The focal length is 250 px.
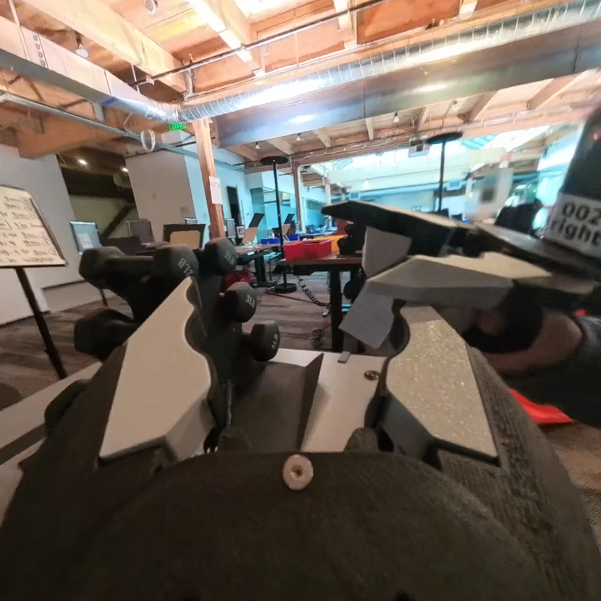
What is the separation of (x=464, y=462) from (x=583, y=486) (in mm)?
1471

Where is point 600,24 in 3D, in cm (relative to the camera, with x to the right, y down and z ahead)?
(310.4, -285.5, 260.9)

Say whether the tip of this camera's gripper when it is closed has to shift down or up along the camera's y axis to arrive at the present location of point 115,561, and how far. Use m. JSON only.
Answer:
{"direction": "down", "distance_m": 0.056}

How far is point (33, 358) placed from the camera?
2.395 m

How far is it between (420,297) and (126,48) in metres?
4.569

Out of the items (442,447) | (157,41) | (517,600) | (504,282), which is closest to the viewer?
(517,600)

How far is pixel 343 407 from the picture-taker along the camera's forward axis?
1.396ft

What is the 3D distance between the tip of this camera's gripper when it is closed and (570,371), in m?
0.182

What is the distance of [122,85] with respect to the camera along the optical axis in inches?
123.14

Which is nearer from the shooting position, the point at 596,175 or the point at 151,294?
the point at 596,175

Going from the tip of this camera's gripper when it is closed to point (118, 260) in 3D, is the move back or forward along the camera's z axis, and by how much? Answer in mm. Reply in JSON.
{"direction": "forward", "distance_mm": 164}

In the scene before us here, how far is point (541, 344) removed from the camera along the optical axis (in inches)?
6.34

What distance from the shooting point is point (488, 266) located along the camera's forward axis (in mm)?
117

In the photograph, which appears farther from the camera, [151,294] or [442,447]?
[151,294]

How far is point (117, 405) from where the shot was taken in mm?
66

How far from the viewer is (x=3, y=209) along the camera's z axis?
89.9 cm

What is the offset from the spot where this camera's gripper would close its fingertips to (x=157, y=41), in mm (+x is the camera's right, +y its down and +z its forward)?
(-1866, -3363, 3141)

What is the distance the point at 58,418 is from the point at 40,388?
2318 millimetres

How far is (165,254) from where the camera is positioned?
0.281 m

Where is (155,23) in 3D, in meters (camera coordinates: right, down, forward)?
(-1.731, -3.315, 3.016)

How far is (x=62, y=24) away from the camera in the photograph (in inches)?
116.09

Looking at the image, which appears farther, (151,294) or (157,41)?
(157,41)

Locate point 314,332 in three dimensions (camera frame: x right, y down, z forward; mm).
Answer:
(130, 304, 2416)

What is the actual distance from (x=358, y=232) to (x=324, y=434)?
4.951ft

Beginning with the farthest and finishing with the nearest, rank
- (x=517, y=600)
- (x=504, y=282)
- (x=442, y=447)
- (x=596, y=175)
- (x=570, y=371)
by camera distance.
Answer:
(x=570, y=371), (x=596, y=175), (x=504, y=282), (x=442, y=447), (x=517, y=600)

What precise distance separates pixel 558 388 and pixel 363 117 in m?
4.380

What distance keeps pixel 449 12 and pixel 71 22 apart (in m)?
3.917
